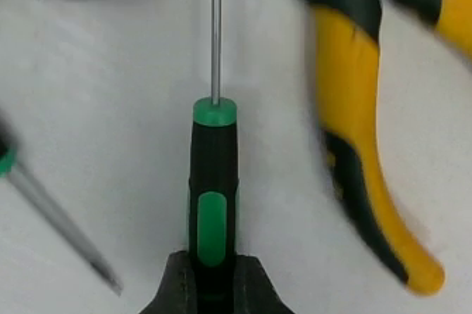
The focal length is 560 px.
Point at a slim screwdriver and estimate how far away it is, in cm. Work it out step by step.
Pixel: (216, 142)
Edge pixels: (192, 132), (237, 132)
Apparent size = 237 - 192 = 45 px
Actual size ≈ 1.0 cm
Depth = focal length · actual size / apparent size = 560 · 1.0 / 45 = 12.4 cm
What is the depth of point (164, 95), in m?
0.131
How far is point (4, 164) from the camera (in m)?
0.131
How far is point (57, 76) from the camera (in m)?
0.127
